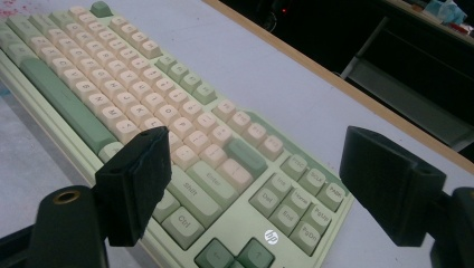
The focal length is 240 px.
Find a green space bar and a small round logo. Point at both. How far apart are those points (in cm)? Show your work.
Green space bar: pixel (77, 115), depth: about 18.6 cm
Small round logo: pixel (271, 233), depth: about 17.1 cm
Gap across the image: about 16.9 cm
Depth gap = 18.6 - 17.1 = 1.5 cm
Total distance = sqrt(gap across the image^2 + depth gap^2) = sqrt(16.9^2 + 1.5^2) = 17.0 cm
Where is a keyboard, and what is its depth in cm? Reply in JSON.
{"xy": [254, 206], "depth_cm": 18.2}
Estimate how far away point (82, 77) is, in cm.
21.3
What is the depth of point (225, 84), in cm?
32.6
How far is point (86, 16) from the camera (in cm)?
27.0
